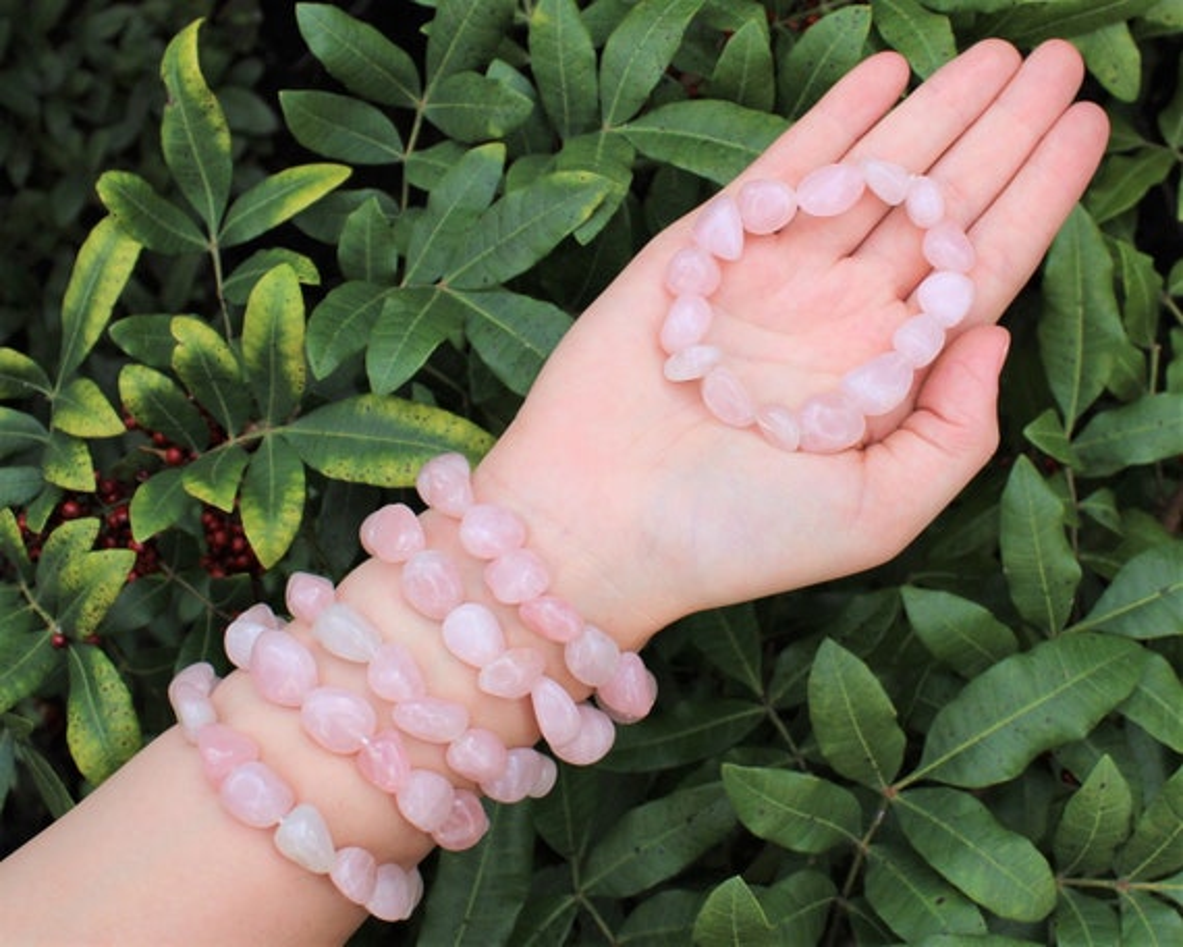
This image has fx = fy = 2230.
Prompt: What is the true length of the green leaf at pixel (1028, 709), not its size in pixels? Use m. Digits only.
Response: 0.063

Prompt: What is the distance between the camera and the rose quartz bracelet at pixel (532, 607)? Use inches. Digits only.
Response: 21.1

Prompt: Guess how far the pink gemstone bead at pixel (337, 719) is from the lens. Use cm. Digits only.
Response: 52.5

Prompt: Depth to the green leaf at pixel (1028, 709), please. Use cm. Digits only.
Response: 53.2

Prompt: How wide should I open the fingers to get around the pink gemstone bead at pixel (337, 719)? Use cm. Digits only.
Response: 1.5

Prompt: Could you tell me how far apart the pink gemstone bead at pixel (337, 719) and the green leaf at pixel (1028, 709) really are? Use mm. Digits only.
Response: 164

